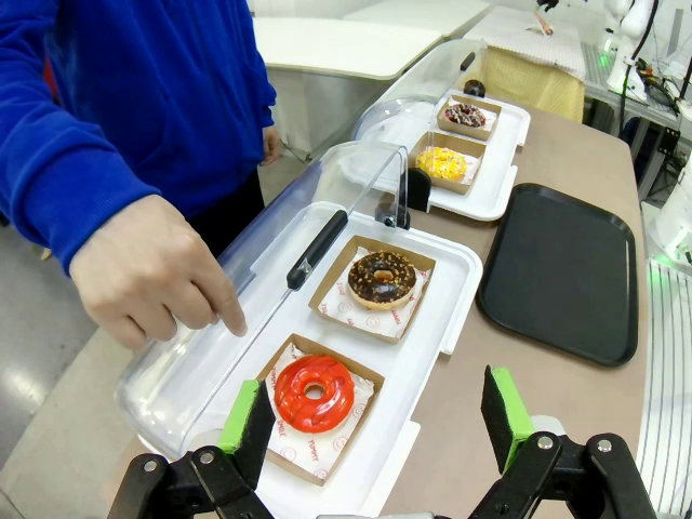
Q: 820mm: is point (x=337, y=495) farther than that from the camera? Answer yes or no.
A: No.
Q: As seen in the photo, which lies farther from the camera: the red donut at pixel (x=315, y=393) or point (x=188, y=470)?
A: The red donut at pixel (x=315, y=393).
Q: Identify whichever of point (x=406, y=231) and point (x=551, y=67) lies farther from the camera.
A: Point (x=551, y=67).
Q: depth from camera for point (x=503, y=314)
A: 520mm.
